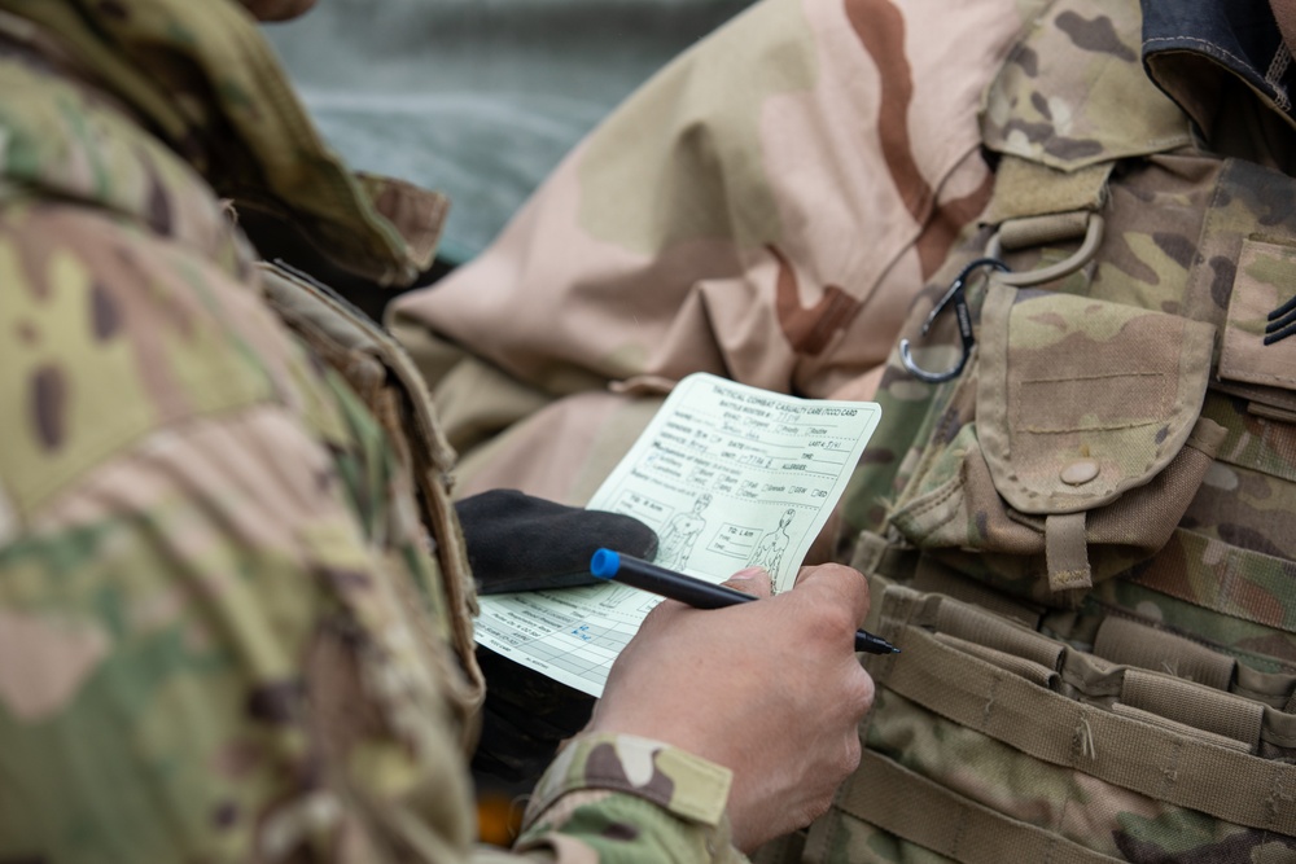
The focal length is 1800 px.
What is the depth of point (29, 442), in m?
0.59
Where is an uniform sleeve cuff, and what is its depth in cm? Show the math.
Position in the image: (636, 775)
Endpoints: (548, 770), (727, 785)
Apparent size = √((727 − 548)² + (785 − 770)²) = 180 px
Physical size ≈ 7.5 cm
Distance from the camera = focal length × physical size / apparent size = 1800 × 7.5 / 180 = 75.0 cm
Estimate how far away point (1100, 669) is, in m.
0.94
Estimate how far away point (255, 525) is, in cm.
61.0
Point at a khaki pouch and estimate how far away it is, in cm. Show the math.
Position in the image: (1068, 443)
Endpoints: (972, 565), (1167, 316)
Apparent size = √((1167 − 972)² + (565 − 316)²) = 316 px
Physical size ≈ 16.9 cm
Distance from the camera = focal length × physical size / apparent size = 1800 × 16.9 / 316 = 96.3 cm
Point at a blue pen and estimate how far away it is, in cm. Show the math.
Position in the image: (694, 591)
Endpoints: (592, 560), (898, 650)
Apparent size = √((898 − 592)² + (650 − 560)²) = 319 px
Physical size ≈ 14.5 cm
Distance from the camera = focal length × physical size / apparent size = 1800 × 14.5 / 319 = 81.8 cm
